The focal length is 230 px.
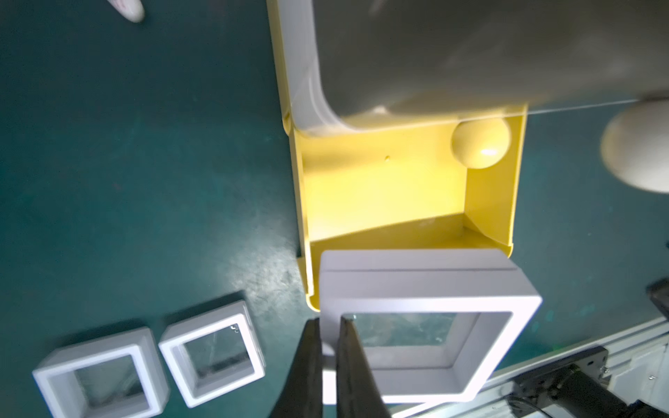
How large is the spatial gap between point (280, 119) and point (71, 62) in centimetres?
14.1

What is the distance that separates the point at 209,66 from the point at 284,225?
13.4cm

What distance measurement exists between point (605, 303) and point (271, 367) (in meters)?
0.533

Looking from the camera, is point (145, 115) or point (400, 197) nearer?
point (145, 115)

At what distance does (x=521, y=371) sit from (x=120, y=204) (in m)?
0.548

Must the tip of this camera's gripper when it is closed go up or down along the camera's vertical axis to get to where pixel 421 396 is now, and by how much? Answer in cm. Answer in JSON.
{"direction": "down", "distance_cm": 3.0}

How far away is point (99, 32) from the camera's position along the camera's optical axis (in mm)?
159

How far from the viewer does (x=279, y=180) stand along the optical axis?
21.0 centimetres

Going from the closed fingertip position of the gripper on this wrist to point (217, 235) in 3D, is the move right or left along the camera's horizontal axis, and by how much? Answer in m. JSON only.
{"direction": "left", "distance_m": 0.100}

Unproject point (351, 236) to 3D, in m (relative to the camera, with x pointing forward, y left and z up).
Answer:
(0.238, -0.020, -0.031)

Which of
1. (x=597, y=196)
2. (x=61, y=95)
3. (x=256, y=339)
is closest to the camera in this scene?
(x=61, y=95)

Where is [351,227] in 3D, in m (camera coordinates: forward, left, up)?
(0.235, -0.019, -0.023)

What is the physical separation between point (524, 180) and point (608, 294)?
0.289 metres

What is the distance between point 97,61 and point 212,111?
76 mm

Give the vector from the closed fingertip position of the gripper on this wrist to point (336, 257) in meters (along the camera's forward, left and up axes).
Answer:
(-0.013, -0.002, 0.033)

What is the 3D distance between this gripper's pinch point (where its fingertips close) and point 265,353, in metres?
0.186

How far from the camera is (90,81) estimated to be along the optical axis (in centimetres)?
16.3

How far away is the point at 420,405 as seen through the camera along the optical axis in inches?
12.28

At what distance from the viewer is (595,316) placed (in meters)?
0.385

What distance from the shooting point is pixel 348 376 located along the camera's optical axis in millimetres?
66

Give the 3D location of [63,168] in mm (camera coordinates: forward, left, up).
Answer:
(169, 194, 24)

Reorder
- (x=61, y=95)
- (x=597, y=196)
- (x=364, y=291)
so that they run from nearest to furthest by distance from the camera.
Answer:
1. (x=364, y=291)
2. (x=61, y=95)
3. (x=597, y=196)

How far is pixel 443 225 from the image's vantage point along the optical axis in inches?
10.34

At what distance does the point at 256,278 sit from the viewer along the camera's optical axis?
0.222 metres

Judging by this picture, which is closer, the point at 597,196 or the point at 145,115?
the point at 145,115

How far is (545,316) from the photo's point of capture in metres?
0.350

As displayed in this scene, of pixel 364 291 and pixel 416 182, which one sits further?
pixel 416 182
